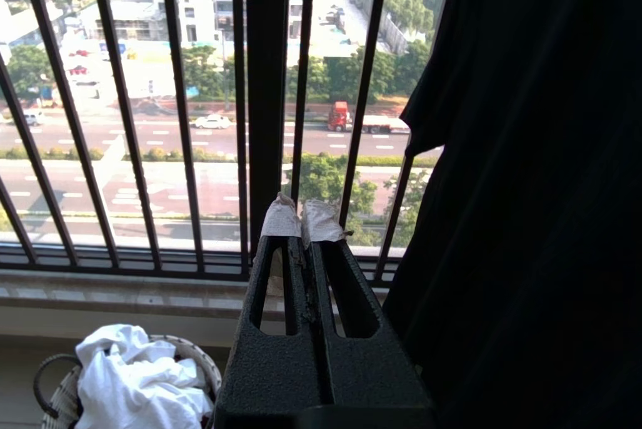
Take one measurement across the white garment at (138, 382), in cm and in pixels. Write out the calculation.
Actual size ≈ 27.9 cm
Opposite edges: (78, 382), (205, 383)
Size in the image = sqrt((205 - 78)^2 + (383 - 382)^2) = 127 px
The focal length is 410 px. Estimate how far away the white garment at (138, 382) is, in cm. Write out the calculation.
Distance from the camera = focal length * actual size / size in the image = 410 * 27.9 / 127 = 90.1 cm
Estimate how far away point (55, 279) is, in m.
1.27
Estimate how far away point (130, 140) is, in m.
0.96
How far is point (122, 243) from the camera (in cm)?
123.5
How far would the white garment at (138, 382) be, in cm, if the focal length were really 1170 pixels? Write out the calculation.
Distance from the camera = focal length * actual size / size in the image = 1170 * 27.9 / 127 = 257.0 cm
